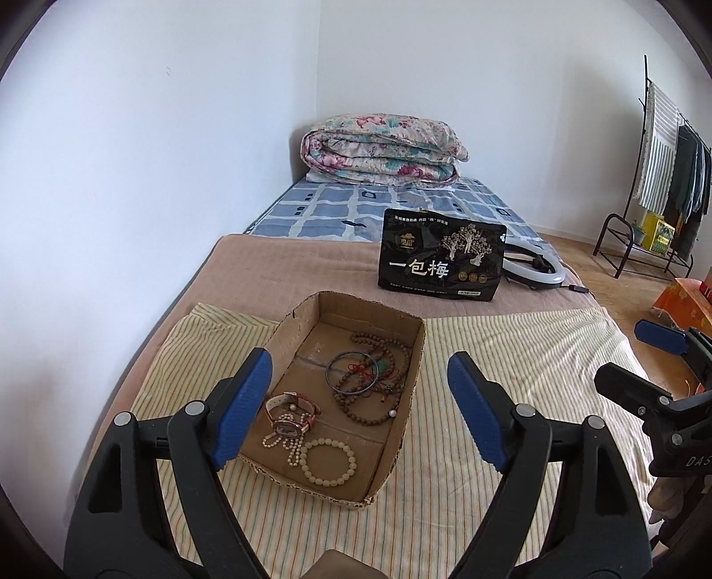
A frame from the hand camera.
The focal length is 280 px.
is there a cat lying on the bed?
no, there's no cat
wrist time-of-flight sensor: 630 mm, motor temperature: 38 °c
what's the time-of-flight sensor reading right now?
the time-of-flight sensor reads 630 mm.
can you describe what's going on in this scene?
a dark gripper with blue pads is held over a bed covered in striped and checked fabric. on the bed there's an open box of jewellery and a black packet, with a folded floral quilt at the far end. a rack with clothes hanging on it stands off to the right.
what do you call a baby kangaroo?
a joey
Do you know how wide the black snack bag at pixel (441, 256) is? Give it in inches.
5.9 in
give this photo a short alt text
a gripper reaches over a bed with an open box of bracelets and beads on it.
